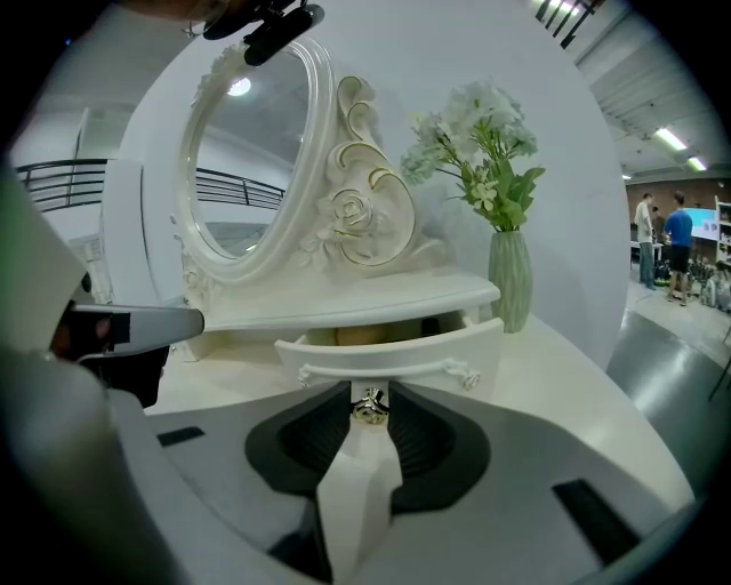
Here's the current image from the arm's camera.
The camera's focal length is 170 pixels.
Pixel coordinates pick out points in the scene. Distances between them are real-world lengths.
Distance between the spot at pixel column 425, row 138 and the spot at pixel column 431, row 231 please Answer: ~14.9 centimetres
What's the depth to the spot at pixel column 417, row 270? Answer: ~23.5 centimetres
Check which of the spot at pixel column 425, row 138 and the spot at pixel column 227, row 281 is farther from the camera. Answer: The spot at pixel column 227, row 281
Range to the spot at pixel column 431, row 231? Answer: ~26.2 centimetres
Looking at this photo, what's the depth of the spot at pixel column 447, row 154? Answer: ~12.4 centimetres
